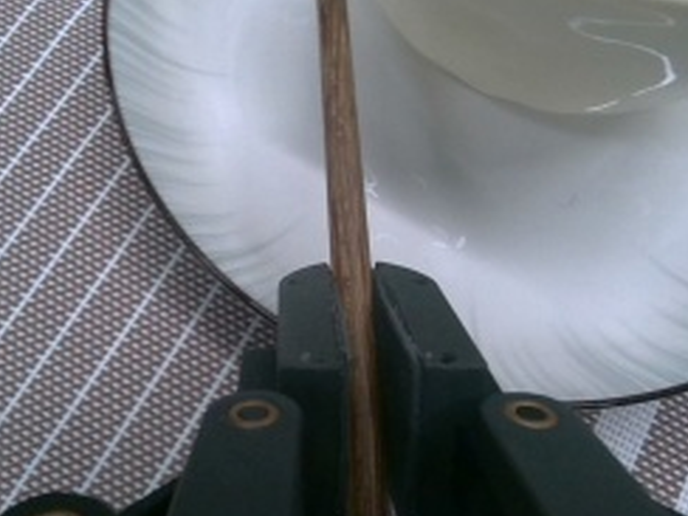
Could you figure out which of the white plate located at <266, 195> and the surface at <167, 212> is farther away?
the white plate located at <266, 195>

Say whether the surface at <108, 80> is located less than 3 in from the camera that shot this. Yes or no?
no

depth from camera for the surface at <669, 71>
approximately 4.4 in

please estimate depth for the surface at <173, 303>
approximately 5.7 in

what is the distance from camera to the surface at <666, 232> minus the distance to the surface at <649, 83>
approximately 1.3 in

